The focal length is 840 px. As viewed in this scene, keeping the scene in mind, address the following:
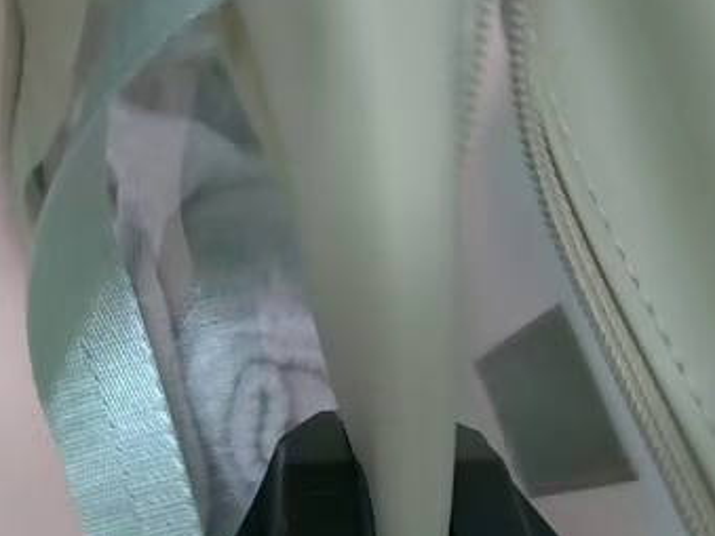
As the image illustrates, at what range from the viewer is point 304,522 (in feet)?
0.217

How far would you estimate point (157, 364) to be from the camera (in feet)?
0.357

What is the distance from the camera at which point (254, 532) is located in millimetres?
69

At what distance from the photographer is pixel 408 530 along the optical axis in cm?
6.7

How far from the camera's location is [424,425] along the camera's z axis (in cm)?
7.1

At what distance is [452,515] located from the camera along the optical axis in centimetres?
6.8

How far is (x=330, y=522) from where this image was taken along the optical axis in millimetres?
66
